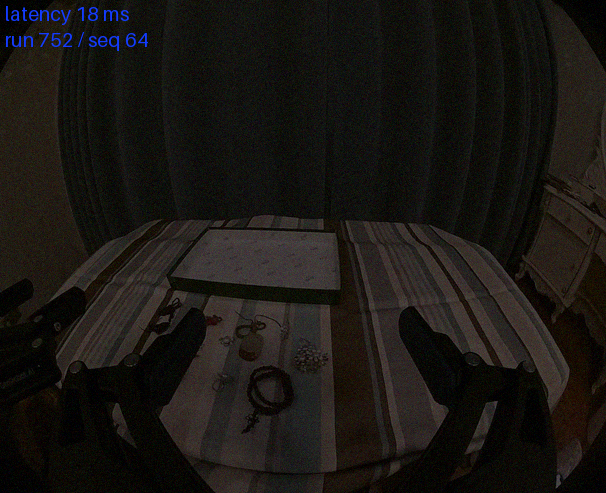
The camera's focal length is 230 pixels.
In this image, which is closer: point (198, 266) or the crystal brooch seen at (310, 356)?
the crystal brooch seen at (310, 356)
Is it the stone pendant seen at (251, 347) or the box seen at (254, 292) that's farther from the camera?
the box
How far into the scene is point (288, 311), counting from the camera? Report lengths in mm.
379 mm
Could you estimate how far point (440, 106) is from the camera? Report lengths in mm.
708 mm
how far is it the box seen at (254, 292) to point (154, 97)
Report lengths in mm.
914 mm
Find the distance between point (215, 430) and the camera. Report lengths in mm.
198 mm
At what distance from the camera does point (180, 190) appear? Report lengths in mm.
897 mm
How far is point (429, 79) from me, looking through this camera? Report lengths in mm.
638 mm
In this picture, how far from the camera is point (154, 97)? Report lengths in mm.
670 mm
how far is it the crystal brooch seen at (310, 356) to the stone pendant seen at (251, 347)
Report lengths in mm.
84 mm
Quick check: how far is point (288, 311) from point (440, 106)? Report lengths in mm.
950 mm
